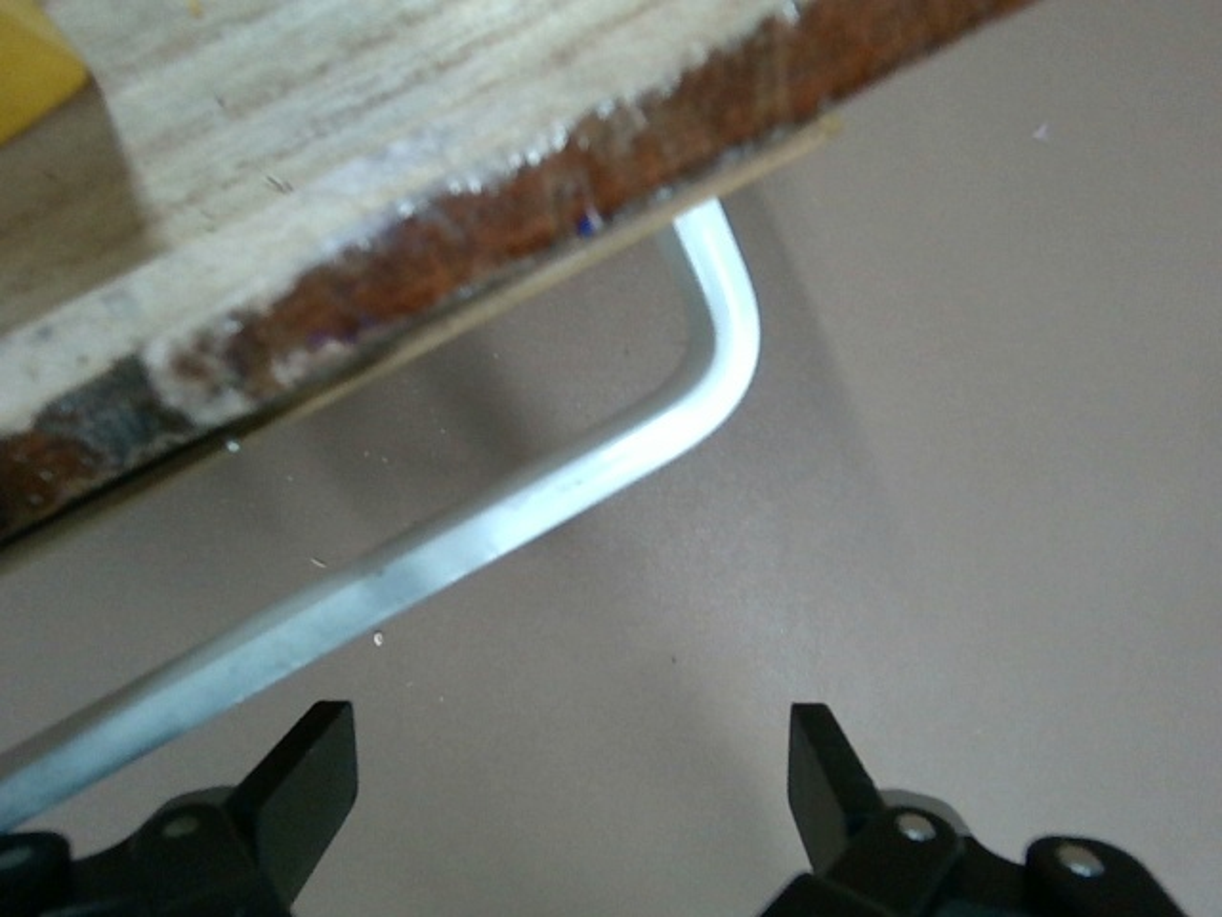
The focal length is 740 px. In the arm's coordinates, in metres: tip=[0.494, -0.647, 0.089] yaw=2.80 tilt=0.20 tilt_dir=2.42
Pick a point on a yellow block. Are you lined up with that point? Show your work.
Yellow block: pixel (41, 65)
Where the gripper would land: (535, 600)
Error right in the image ≈ -0.075 m
Error up in the image ≈ 0.127 m
Image right, in the arm's axes = (cos(yaw), sin(yaw)) = (cos(2.80), sin(2.80)) = (-0.942, 0.335)
Image up, in the arm's axes = (-sin(yaw), cos(yaw)) = (-0.335, -0.942)
Move = error right * image right + error up * image up = -0.075 * (-0.942, 0.335) + 0.127 * (-0.335, -0.942) = (0.028, -0.145) m
Target = tip + move = (0.494, -0.647) + (0.028, -0.145) = (0.522, -0.792) m
Length of the move = sqrt(0.028^2 + (-0.145)^2) = 0.148 m
Lined up (within 0.02 m)? 0.148 >= 0.02, so no
